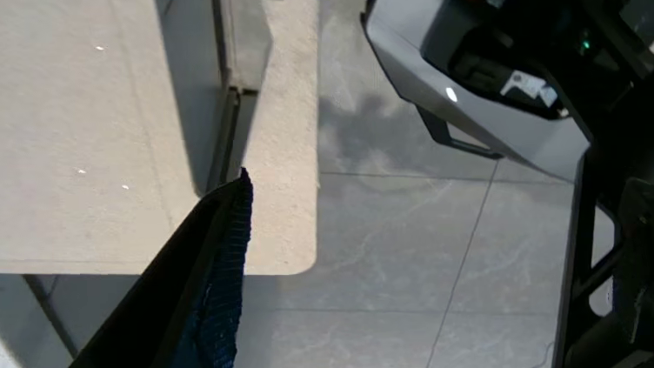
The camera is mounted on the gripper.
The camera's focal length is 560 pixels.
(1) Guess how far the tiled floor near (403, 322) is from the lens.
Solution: Looks like 166.0 cm.
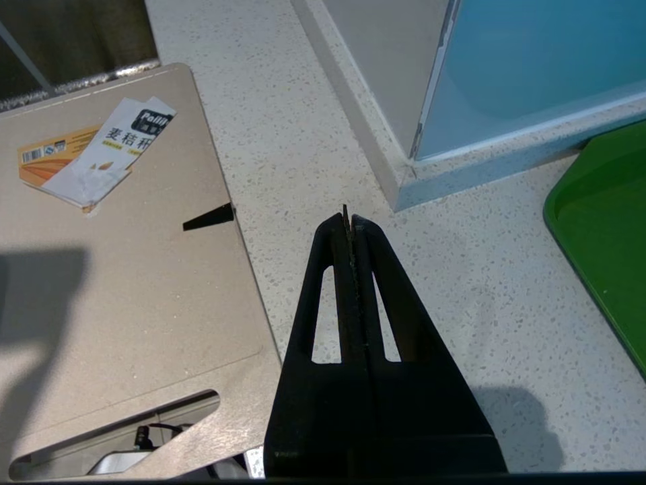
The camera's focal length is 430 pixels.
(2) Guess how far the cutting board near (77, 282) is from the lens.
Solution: Looks like 35.9 cm.
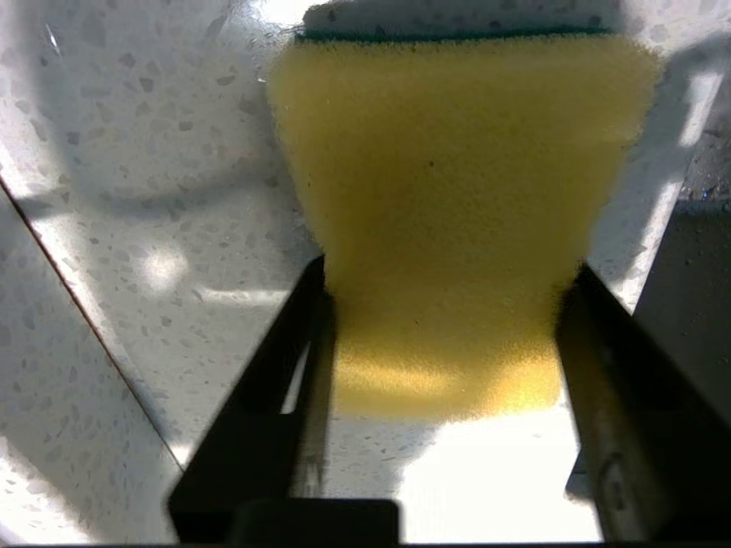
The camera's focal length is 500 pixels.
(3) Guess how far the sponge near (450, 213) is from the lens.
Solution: Looks like 10.1 cm.
